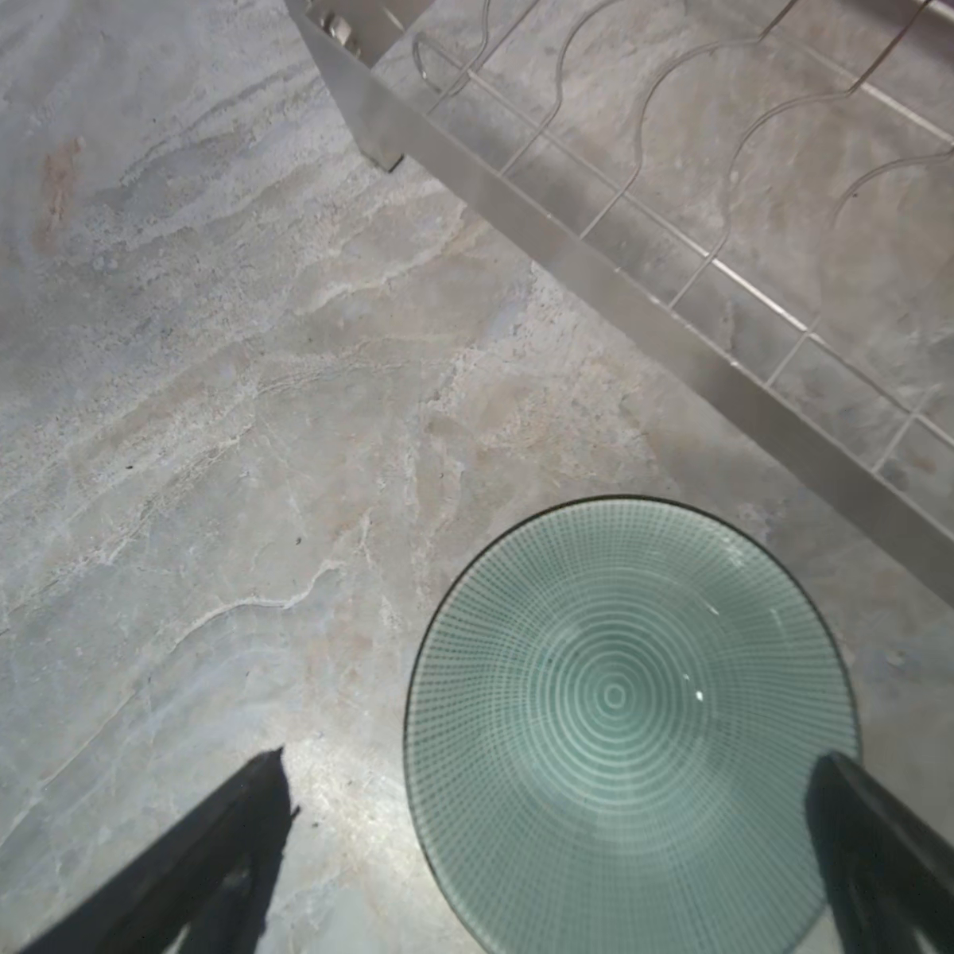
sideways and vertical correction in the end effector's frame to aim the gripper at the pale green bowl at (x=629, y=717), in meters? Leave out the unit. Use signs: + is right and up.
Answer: +0.023, -0.033
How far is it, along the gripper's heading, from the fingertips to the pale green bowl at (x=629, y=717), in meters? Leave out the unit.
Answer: 0.040
